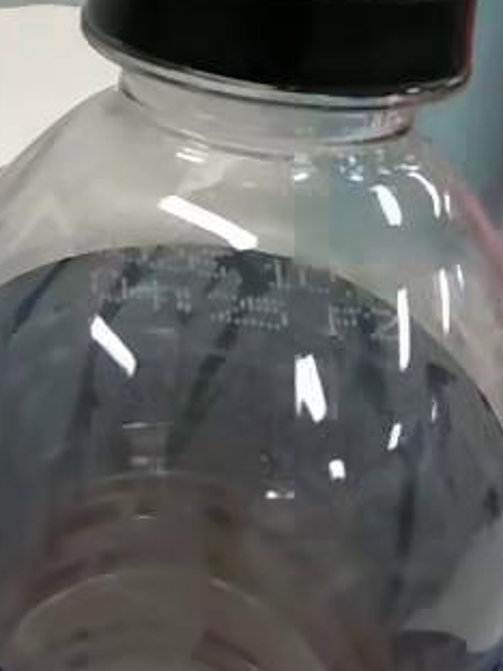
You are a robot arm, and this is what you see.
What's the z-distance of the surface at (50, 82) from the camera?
about 28.4 in

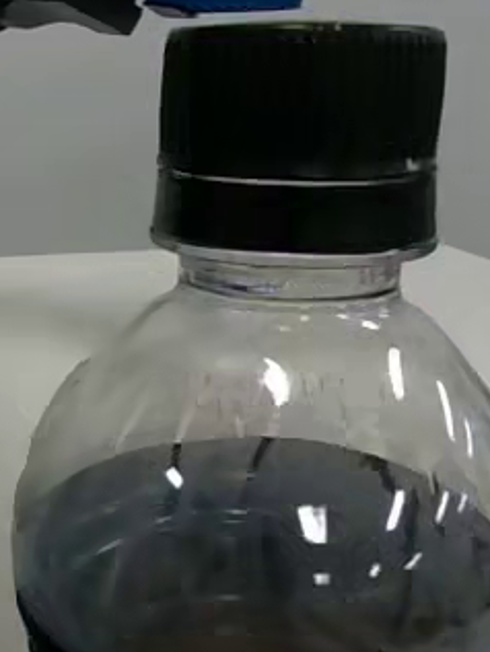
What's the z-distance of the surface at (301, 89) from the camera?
about 3.3 in

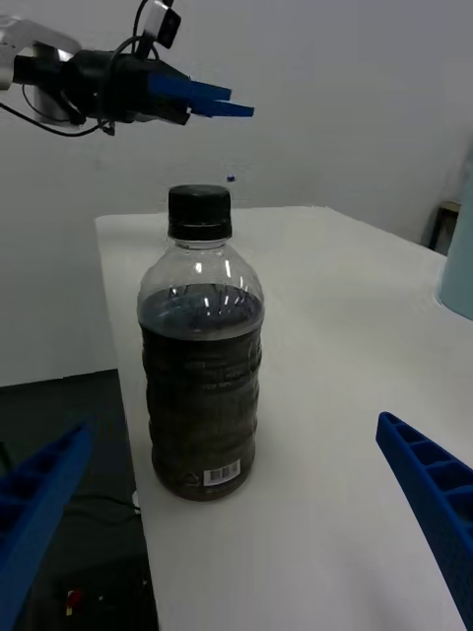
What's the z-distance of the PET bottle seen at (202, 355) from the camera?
about 7.3 in

